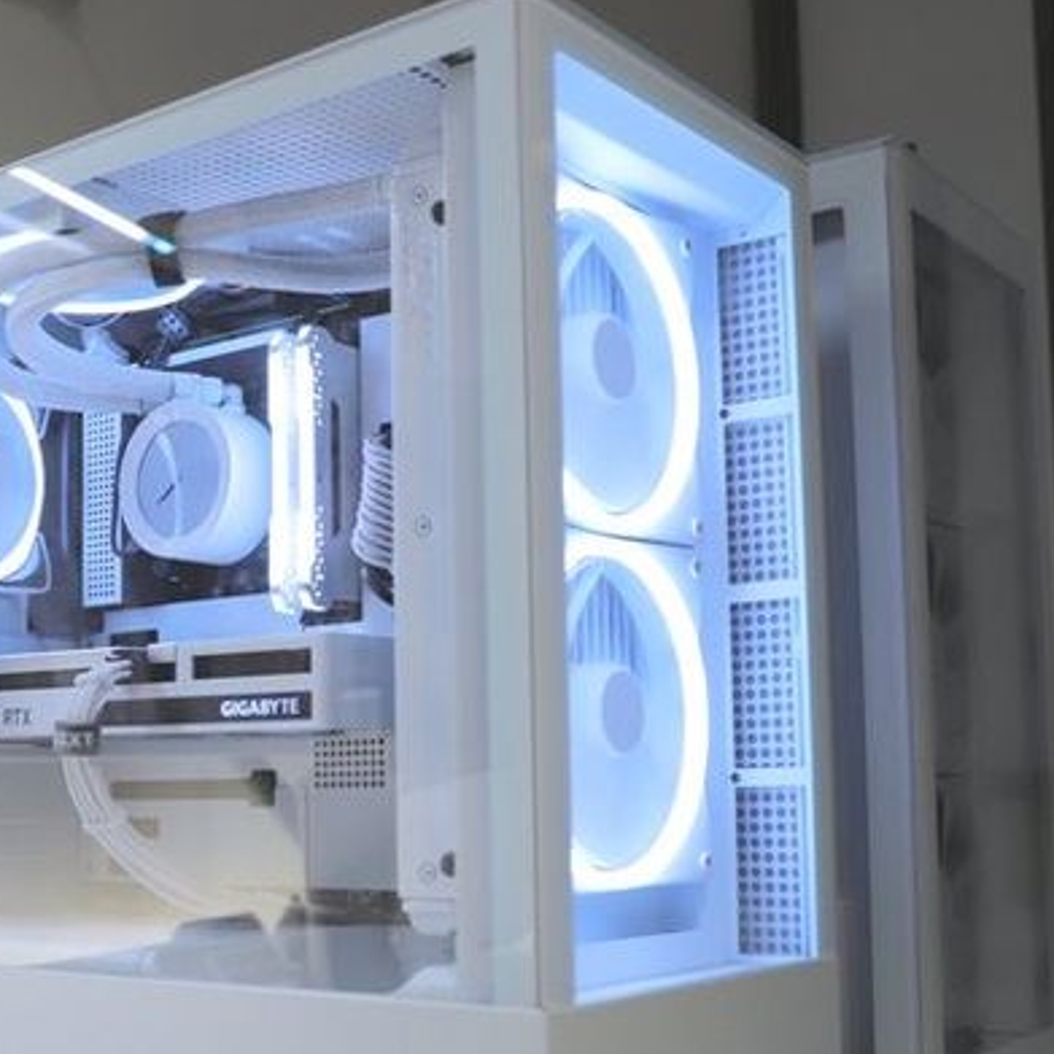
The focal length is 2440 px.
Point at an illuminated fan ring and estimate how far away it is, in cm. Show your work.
Pixel: (688, 710)
Edges: (642, 548), (656, 882)
Span in the image = √((656 - 642)² + (882 - 548)²) = 334 px
True span ≈ 12.7 cm
Depth = focal length × true span / span in the image = 2440 × 12.7 / 334 = 92.8 cm
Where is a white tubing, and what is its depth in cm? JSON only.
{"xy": [114, 276], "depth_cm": 97.9}
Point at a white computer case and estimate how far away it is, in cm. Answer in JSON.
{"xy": [338, 659], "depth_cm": 91.0}
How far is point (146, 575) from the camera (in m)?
1.015
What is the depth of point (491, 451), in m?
0.824
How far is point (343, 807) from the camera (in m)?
0.911
